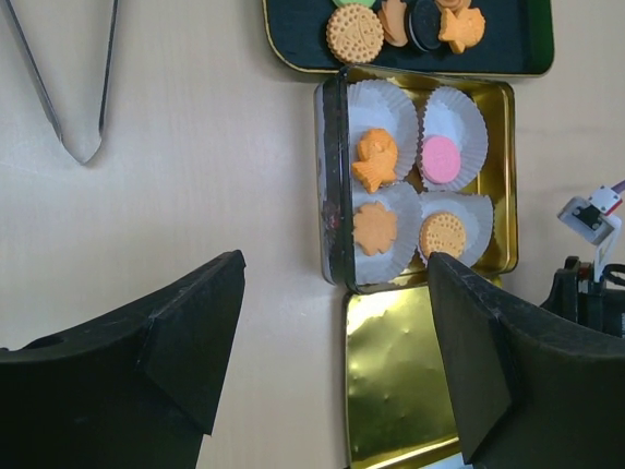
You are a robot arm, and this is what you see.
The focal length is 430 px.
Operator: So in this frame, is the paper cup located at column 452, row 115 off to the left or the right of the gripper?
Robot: right
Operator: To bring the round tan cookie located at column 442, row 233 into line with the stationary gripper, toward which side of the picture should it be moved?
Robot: left
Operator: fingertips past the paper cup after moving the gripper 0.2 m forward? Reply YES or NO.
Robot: NO
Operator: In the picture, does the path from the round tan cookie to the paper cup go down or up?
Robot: up
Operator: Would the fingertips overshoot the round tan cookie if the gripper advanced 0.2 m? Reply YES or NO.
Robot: YES
